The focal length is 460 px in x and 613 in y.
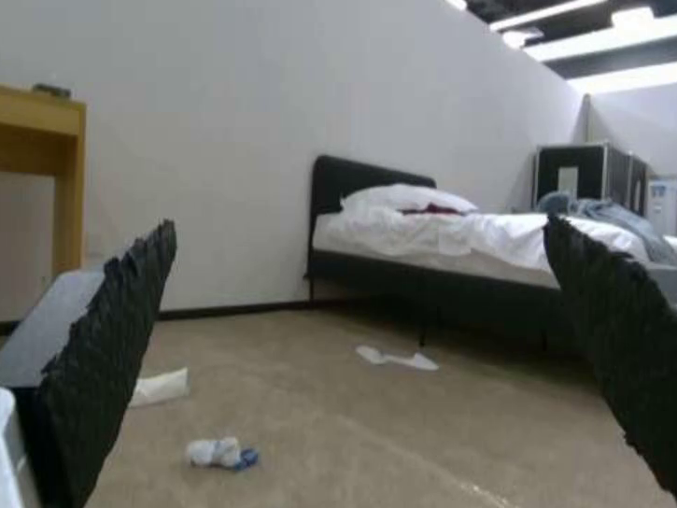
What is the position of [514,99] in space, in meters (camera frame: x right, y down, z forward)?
(1.937, -1.279, 5.014)

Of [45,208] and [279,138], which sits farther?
[279,138]

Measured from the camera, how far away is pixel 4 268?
201.0 cm

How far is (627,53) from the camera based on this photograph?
6.924m

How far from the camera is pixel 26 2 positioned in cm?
198.7

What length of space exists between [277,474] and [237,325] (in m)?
1.502

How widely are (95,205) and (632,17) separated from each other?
312.74 inches

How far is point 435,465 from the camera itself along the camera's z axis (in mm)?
1256

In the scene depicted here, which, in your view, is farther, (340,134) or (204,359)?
(340,134)

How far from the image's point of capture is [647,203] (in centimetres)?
492.5

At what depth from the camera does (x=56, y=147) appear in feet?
6.367

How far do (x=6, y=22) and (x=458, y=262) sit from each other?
227.1cm

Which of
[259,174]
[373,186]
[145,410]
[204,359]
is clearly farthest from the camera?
[373,186]

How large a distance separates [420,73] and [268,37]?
1.562 meters

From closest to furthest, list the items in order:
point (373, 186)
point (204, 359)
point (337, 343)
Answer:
1. point (204, 359)
2. point (337, 343)
3. point (373, 186)

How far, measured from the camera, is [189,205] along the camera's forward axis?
101.22 inches

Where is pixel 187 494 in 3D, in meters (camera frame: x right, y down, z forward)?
(-0.344, 0.409, 1.027)

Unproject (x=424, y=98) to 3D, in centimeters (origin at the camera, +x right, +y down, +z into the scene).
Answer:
(74.4, -101.8, 395.5)

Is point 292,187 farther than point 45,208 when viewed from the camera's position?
Yes

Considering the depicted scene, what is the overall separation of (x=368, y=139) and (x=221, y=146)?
4.129 feet

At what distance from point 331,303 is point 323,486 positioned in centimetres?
225.2

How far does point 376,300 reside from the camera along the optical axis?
3.764 m

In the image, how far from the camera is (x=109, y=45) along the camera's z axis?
2233 millimetres
